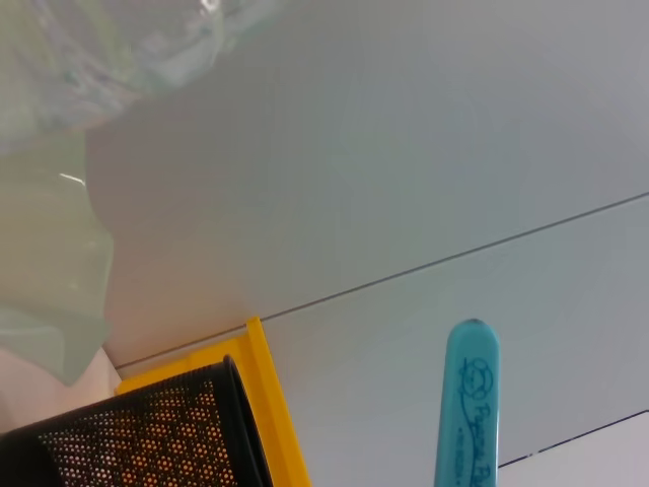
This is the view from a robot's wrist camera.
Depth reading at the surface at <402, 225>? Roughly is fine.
0.50 m.
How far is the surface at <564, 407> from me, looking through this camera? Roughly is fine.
0.76 m.
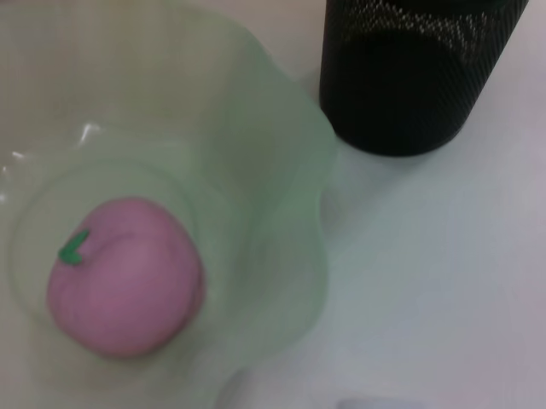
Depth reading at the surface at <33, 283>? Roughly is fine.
0.25 m.
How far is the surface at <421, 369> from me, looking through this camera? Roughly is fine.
0.22 m.
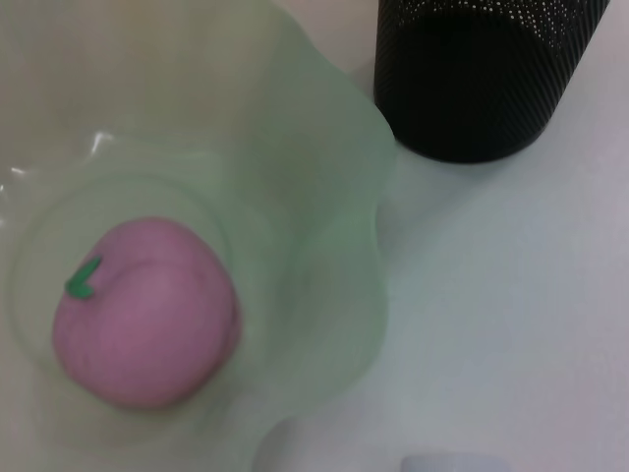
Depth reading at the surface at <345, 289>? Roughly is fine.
0.19 m.
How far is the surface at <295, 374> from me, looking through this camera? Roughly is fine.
0.19 m.
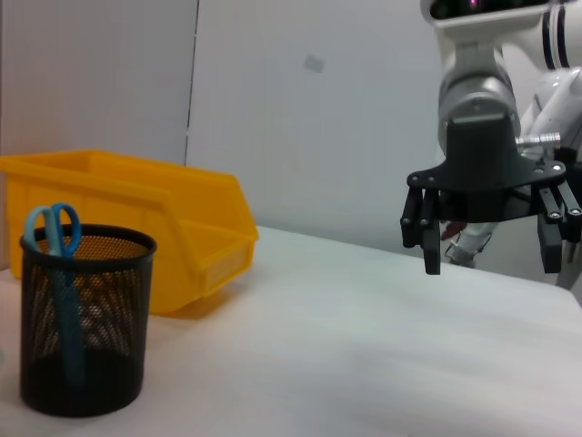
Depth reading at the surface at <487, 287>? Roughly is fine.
0.72 m.
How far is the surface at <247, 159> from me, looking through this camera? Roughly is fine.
0.91 m.
